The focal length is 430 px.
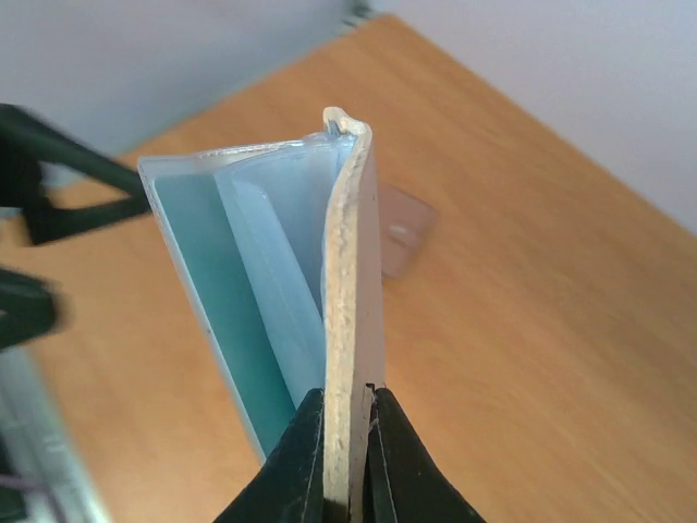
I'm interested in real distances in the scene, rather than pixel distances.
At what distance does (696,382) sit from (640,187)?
0.244 m

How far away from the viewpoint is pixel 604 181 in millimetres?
563

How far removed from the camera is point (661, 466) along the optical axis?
16.19 inches

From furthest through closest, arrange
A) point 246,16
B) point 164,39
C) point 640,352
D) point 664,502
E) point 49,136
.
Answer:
1. point 246,16
2. point 164,39
3. point 640,352
4. point 664,502
5. point 49,136

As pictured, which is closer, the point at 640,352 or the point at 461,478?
the point at 461,478

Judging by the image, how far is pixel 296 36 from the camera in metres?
0.725

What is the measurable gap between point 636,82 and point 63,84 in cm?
68.6

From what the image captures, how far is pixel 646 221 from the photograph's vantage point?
535 millimetres

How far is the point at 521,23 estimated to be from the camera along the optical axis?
1.785 feet

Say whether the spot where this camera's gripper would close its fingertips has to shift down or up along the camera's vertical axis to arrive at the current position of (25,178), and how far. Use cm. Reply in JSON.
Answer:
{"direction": "up", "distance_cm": 7.1}

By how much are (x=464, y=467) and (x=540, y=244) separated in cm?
27.4

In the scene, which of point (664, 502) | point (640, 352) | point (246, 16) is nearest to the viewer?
point (664, 502)

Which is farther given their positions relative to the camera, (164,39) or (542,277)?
(164,39)

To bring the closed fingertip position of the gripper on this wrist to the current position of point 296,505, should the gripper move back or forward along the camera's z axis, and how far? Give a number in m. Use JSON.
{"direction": "back", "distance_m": 0.041}

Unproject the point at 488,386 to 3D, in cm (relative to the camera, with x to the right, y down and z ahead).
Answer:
(14.9, 13.4, 44.6)

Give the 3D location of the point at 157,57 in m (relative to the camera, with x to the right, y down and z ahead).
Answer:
(-0.261, -0.279, 0.589)

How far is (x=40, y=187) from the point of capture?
0.200 metres

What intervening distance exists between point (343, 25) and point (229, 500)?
0.732 m

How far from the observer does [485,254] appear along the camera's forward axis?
20.29 inches

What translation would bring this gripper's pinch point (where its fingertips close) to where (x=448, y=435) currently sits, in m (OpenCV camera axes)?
(0.102, 0.142, 0.329)

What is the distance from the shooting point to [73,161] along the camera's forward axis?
18.7cm

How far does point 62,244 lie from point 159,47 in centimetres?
29.4

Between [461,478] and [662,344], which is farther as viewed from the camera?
[662,344]

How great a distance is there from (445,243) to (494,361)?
5.84 inches

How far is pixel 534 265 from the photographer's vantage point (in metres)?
0.509

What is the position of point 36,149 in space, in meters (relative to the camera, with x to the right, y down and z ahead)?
(-0.136, -0.048, 0.186)

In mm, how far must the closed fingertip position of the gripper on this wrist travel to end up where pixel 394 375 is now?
370
